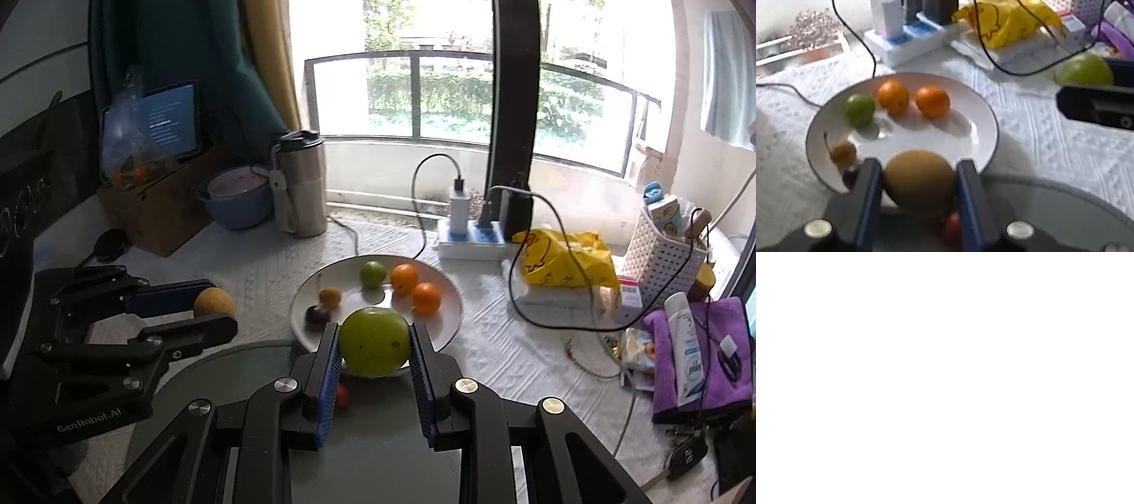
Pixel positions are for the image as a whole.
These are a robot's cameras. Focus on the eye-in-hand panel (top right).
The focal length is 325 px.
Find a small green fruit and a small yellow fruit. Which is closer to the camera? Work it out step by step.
Small green fruit: at (860, 109), depth ≈ 32.5 cm
Small yellow fruit: at (843, 152), depth ≈ 28.0 cm
Comparison: 28.0 < 32.5
Closer to the camera: small yellow fruit
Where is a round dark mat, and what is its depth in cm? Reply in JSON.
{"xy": [1077, 223], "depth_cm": 23.1}
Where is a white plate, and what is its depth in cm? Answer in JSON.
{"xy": [982, 127], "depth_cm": 30.6}
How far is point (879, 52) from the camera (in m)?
0.44
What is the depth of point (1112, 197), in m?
0.25
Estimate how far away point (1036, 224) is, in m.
0.24
